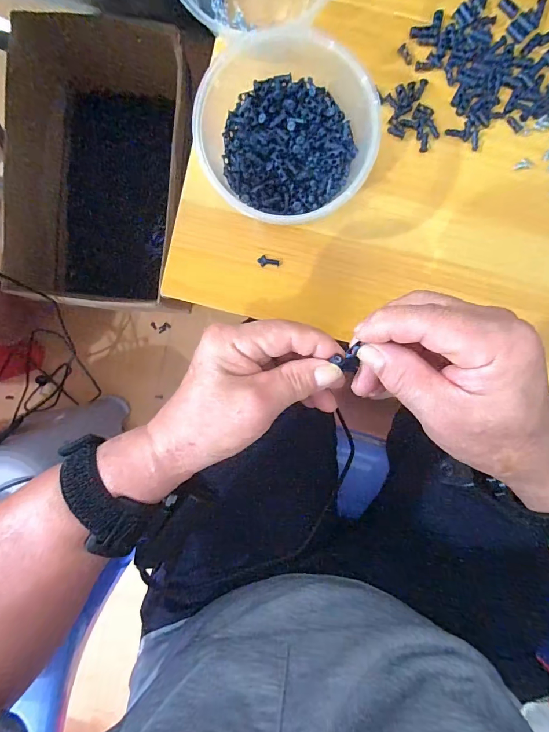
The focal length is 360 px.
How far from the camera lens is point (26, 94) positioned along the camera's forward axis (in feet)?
1.989

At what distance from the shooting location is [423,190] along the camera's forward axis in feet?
1.081

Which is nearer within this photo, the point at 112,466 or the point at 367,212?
the point at 112,466

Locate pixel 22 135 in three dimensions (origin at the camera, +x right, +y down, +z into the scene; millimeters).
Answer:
(-436, -398, 621)

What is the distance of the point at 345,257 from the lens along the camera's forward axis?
0.337 meters

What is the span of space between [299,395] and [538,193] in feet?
1.015

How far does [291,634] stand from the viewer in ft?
0.785

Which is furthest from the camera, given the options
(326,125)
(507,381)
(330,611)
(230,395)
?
(326,125)

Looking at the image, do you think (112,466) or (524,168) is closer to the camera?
(112,466)

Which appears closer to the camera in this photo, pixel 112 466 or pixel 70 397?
pixel 112 466

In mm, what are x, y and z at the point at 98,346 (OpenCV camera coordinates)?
(-414, -47, 846)

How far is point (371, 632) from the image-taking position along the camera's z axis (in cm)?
24.1

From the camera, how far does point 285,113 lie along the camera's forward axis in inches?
12.06

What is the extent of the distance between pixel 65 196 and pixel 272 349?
74.8 centimetres

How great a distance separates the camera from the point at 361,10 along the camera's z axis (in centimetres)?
30.9

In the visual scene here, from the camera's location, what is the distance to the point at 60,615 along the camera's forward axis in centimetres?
21.8

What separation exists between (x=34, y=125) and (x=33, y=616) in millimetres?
768

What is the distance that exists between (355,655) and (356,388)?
0.159 m

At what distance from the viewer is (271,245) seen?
34.2 centimetres

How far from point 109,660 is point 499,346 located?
61.9cm

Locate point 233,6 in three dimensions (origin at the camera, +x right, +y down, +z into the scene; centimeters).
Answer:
(-3.6, -31.6, 31.6)

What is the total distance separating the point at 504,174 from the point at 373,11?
18.1cm

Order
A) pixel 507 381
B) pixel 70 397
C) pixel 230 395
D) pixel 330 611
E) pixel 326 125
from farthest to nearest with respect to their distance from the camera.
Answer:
pixel 70 397 > pixel 326 125 > pixel 330 611 > pixel 230 395 > pixel 507 381
